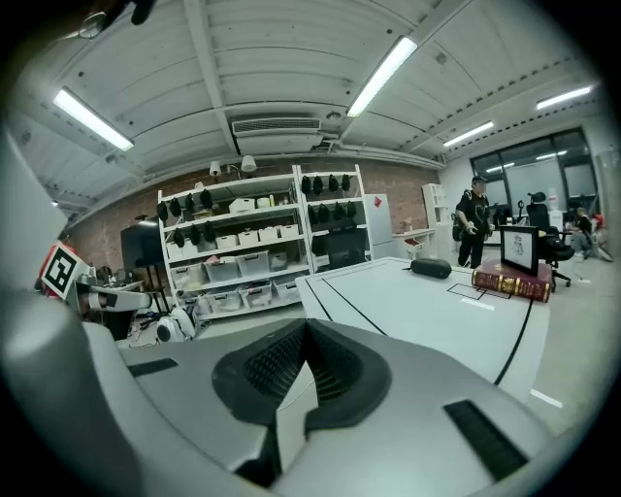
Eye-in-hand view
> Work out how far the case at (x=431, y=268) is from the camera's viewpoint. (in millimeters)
403
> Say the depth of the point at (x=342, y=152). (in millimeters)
2506
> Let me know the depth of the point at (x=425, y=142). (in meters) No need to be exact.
2.29
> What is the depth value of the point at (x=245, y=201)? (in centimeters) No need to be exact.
173
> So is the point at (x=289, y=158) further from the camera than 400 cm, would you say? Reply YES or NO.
NO
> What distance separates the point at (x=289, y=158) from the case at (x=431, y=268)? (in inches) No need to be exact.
113
